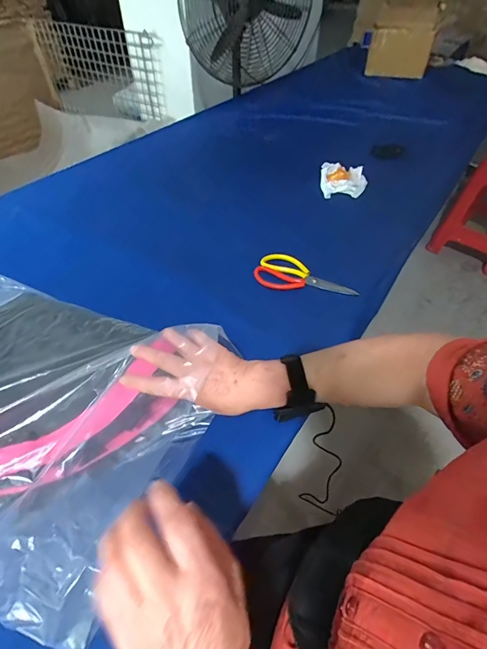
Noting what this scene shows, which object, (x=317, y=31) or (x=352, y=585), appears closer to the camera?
(x=352, y=585)

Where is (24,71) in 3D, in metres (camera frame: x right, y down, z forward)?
(-1.237, -1.429, 1.996)

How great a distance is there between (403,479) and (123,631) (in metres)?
1.29

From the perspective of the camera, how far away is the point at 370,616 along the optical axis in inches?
9.48

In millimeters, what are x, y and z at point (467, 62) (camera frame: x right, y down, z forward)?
(1144, -1337, 1799)

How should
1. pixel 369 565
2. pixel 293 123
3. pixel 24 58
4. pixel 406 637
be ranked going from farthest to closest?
pixel 24 58 → pixel 293 123 → pixel 369 565 → pixel 406 637

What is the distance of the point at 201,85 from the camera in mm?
1672

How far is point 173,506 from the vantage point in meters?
0.27

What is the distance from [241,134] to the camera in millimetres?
1247

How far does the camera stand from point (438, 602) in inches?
8.78

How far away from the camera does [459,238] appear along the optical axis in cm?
185.3

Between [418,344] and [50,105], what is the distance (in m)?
2.63

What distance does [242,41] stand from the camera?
1.35m

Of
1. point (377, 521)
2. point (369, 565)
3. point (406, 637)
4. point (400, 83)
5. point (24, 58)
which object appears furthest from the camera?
point (24, 58)

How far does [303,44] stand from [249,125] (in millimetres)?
1471

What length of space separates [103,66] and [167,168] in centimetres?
111.2

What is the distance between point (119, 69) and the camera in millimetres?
1826

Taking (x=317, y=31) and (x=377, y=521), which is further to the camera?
(x=317, y=31)

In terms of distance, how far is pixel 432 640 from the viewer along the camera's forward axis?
0.21 metres

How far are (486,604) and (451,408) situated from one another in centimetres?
18.6

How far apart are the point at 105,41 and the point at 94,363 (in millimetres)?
1962

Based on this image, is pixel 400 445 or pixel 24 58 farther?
pixel 24 58

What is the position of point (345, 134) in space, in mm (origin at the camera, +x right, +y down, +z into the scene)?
(357, -667, 1235)
